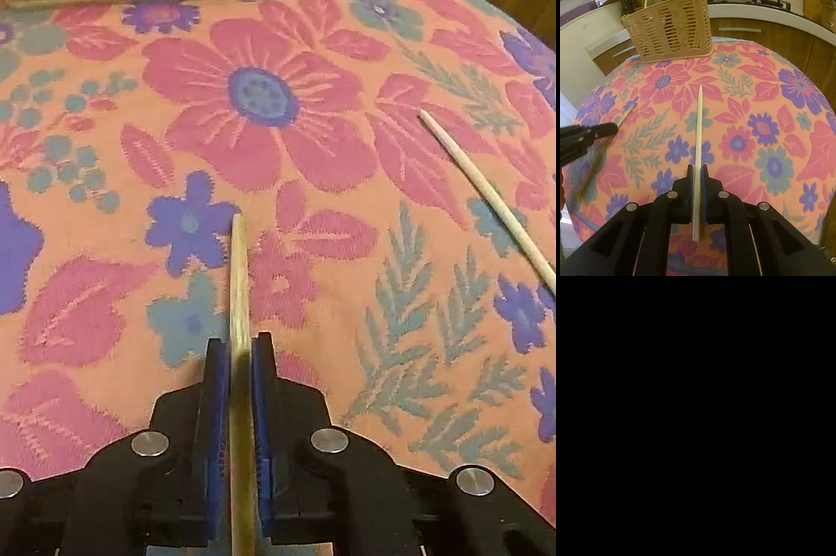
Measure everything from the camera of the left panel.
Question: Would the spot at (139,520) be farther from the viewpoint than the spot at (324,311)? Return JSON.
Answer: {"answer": false}

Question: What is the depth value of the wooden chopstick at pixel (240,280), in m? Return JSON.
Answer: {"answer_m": 0.149}

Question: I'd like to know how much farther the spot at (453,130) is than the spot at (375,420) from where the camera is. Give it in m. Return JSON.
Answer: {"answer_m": 0.076}

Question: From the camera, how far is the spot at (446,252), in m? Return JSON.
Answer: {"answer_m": 0.177}

